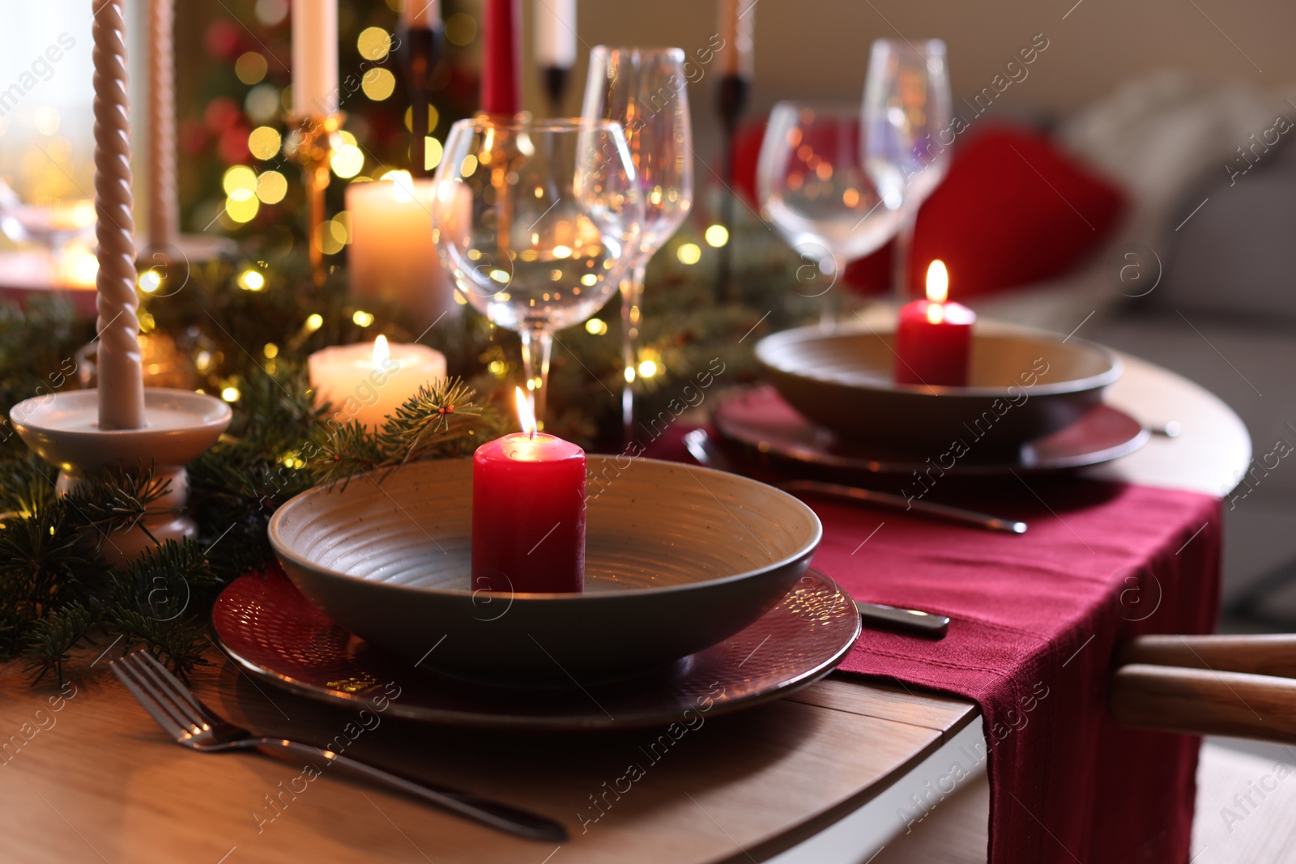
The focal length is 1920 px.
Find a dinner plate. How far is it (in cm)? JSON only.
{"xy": [434, 697], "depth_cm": 74.7}
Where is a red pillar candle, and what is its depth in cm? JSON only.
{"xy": [529, 513], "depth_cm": 78.5}
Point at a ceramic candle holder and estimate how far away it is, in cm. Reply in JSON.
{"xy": [126, 449], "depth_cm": 85.6}
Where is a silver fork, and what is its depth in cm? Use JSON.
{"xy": [233, 738], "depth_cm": 74.5}
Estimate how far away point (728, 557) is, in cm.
84.6
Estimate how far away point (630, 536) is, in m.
0.88
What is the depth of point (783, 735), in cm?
77.0
